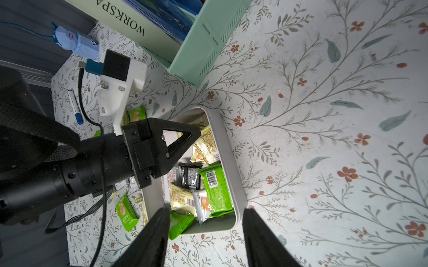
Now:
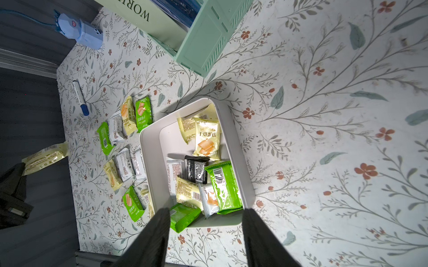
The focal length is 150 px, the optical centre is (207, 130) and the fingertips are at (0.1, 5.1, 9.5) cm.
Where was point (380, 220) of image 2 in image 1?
[363, 220]
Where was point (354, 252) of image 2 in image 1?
[340, 253]
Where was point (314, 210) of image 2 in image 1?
[302, 213]
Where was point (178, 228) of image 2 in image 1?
[172, 235]
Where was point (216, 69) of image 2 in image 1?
[209, 80]
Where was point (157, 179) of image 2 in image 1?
[151, 186]
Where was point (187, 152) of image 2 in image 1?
[181, 159]
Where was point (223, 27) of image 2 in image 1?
[214, 42]
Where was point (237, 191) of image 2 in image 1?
[229, 194]
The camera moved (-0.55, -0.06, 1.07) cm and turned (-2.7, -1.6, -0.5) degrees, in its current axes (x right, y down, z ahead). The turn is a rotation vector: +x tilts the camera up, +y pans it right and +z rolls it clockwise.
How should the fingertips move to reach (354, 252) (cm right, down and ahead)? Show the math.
In image 1: (340, 253)
Lens distortion: small, but non-square pixels can throw off triangulation
Depth by eye ≈ 19.5 cm
Right of the camera ≈ 19.1 cm
Down from the camera ≈ 14.8 cm
From the fingertips = (right, down, depth) - fingertips = (19.1, 14.8, 19.5) - (0.1, 5.1, 9.5) = (19.0, 9.7, 10.0) cm
Would the fingertips close on that exact spot? no
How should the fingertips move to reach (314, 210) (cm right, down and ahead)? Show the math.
In image 1: (302, 213)
Lens distortion: small
With the camera's turn undone = (302, 213) rotated by (2.7, 1.6, 0.5) degrees = (305, 206)
Parallax in x = 305 - 314 = -9 px, too small to triangulate
Depth by eye ≈ 21.5 cm
Right of the camera ≈ 15.4 cm
Down from the camera ≈ 10.7 cm
From the fingertips = (right, down, depth) - fingertips = (15.4, 10.7, 21.5) - (0.1, 5.1, 9.5) = (15.3, 5.6, 12.0) cm
Would the fingertips close on that exact spot? no
